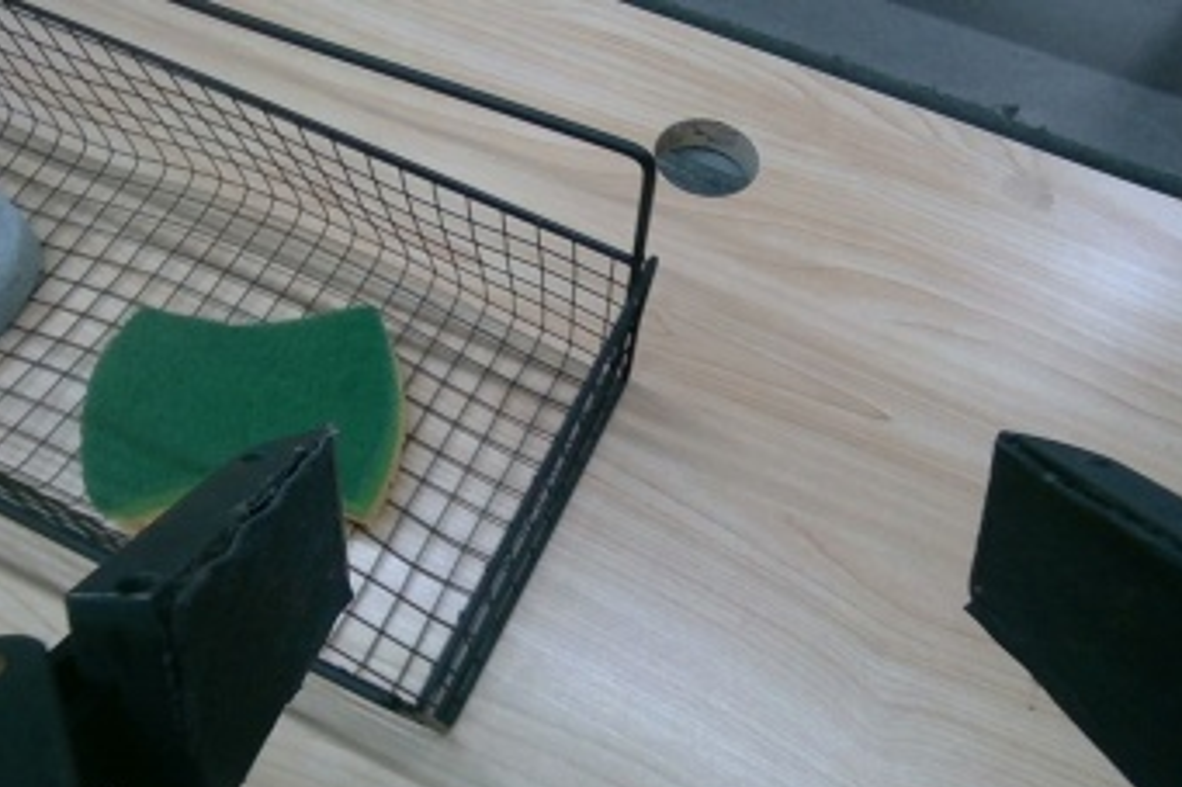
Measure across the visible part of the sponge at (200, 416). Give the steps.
Real size: about 10.6 cm
Opposite edges: (80, 418), (399, 413)
Size in pixels = sqrt((399 - 80)^2 + (418 - 413)^2) = 319 px
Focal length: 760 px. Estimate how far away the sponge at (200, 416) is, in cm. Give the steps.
Depth = focal length * real size / size in pixels = 760 * 10.6 / 319 = 25.3 cm
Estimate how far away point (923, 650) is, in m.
0.26
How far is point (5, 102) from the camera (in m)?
0.34
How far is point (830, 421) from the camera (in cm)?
29.4
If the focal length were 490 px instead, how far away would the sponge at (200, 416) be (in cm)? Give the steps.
Depth = focal length * real size / size in pixels = 490 * 10.6 / 319 = 16.3 cm
